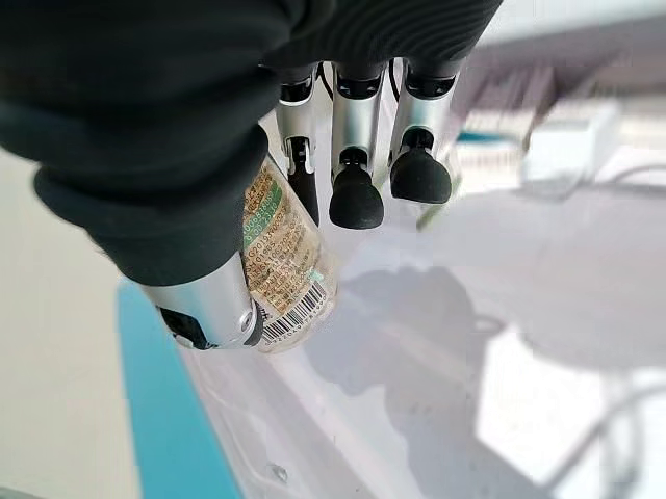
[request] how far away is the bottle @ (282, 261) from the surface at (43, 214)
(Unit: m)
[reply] roughly 0.431 meters
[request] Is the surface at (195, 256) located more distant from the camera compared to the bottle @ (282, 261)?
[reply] No.
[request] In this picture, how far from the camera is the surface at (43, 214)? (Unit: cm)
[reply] Roughly 37.2 centimeters from the viewpoint.
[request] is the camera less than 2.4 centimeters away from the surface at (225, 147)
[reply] No.
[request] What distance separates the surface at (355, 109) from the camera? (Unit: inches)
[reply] Estimated at 3.8 inches.
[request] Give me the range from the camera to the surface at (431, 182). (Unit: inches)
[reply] Maybe 3.9 inches.
